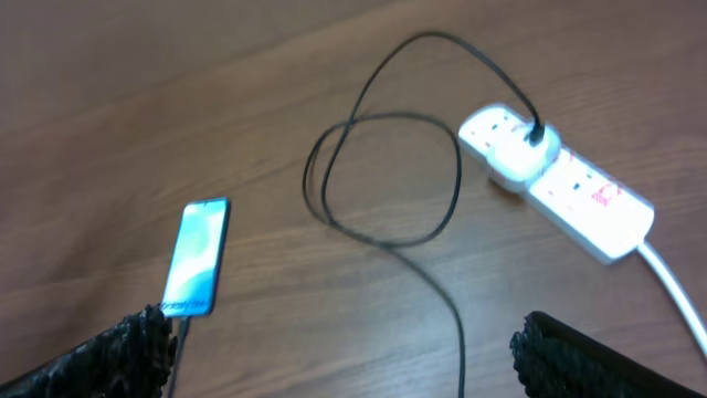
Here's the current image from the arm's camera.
The white power strip at pixel column 592, row 206 lies to the gripper's right.
The phone at pixel column 192, row 278 is located 16.7 inches from the end effector's fingertips.
To be level with the white power strip at pixel column 592, row 206, the gripper must still advance 9.3 inches.
